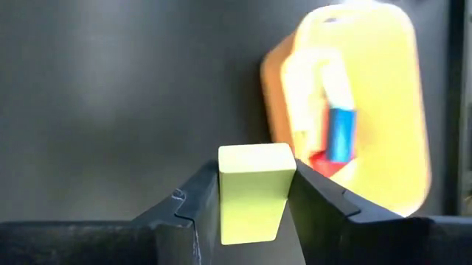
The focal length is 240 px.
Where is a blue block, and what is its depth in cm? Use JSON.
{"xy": [341, 131], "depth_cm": 27.5}
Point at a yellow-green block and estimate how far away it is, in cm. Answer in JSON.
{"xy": [258, 165], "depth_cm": 8.8}
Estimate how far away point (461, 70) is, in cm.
42.7
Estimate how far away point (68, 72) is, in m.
0.176
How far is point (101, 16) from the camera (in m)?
0.184
